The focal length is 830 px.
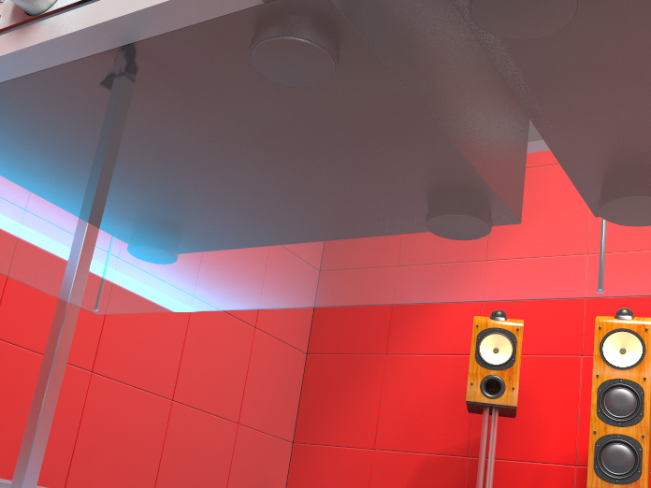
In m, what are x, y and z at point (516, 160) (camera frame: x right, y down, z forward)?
(0.13, -0.06, 0.57)

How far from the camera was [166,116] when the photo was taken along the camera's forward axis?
58 centimetres

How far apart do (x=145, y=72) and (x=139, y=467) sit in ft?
10.5

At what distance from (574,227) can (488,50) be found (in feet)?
0.80

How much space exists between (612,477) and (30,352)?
2.19 metres

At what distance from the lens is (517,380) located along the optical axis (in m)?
3.40

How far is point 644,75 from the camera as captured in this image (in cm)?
46

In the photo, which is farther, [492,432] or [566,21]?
[492,432]

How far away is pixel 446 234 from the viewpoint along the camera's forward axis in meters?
0.71

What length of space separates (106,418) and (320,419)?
141 cm

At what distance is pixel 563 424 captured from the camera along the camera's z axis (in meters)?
3.75

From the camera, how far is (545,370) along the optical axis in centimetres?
389

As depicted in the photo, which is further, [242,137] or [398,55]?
[242,137]

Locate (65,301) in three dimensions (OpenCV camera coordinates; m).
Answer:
(-0.38, 0.08, 1.19)

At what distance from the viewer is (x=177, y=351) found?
373 cm

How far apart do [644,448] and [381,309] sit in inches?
67.8

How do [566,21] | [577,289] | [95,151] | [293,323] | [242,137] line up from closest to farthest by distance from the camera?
[566,21] < [242,137] < [95,151] < [577,289] < [293,323]

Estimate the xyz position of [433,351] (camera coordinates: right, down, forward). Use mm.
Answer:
(547, 544, 4223)

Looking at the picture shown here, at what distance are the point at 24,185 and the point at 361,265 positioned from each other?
0.32 meters

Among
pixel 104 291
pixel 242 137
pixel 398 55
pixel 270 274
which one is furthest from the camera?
pixel 104 291

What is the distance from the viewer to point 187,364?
378 cm

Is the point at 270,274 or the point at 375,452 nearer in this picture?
the point at 270,274

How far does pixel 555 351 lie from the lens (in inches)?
154
